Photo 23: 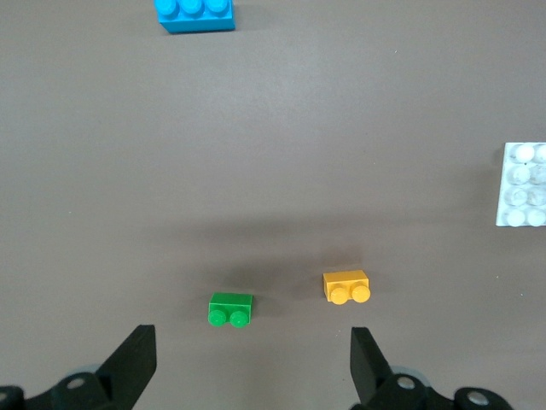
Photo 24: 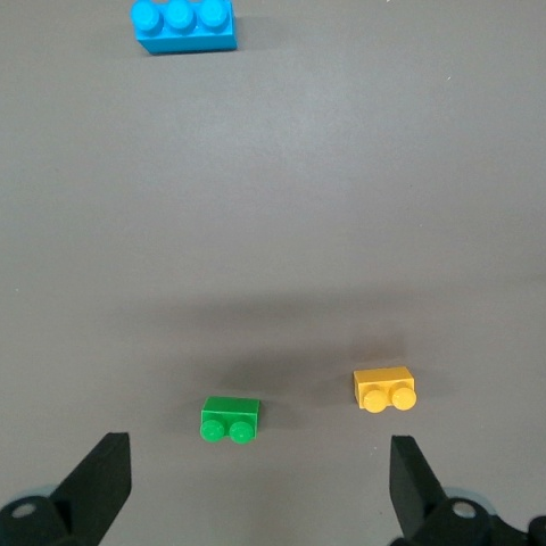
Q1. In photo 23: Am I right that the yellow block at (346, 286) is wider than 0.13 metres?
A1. No.

